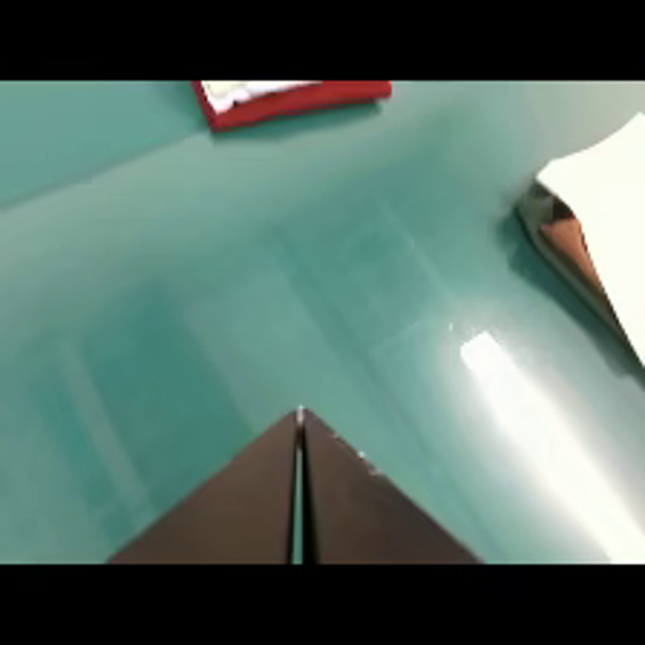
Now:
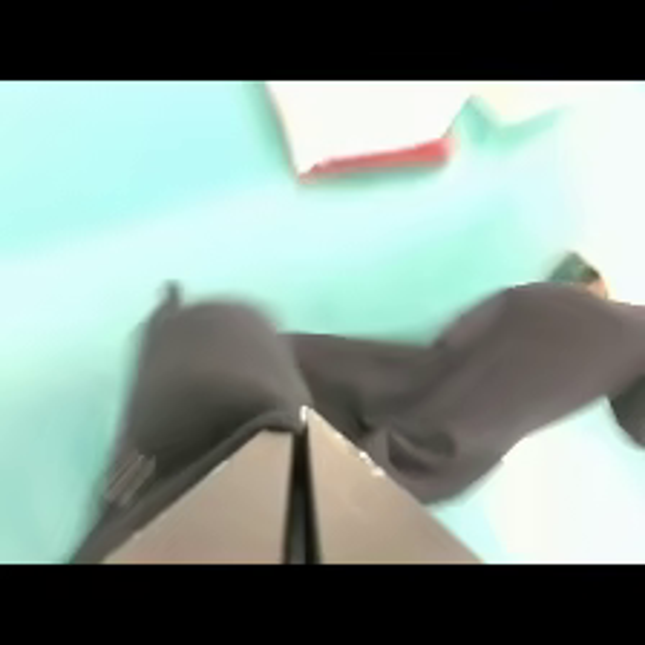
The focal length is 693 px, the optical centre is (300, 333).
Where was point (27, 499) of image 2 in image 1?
out of view
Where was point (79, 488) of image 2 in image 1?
out of view
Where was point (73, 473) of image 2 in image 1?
out of view
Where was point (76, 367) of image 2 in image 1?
out of view
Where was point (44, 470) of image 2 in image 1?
out of view
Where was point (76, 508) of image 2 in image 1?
out of view
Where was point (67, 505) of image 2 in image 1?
out of view
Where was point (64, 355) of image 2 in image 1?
out of view
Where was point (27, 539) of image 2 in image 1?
out of view
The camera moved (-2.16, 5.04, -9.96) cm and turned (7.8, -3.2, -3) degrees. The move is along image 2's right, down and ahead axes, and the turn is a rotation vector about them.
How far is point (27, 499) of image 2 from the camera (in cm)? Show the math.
Match in image 1: out of view, so can't triangulate
Estimated depth ≈ 57.2 cm
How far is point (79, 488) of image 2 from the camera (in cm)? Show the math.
Match in image 1: out of view, so can't triangulate
Estimated depth ≈ 58.7 cm
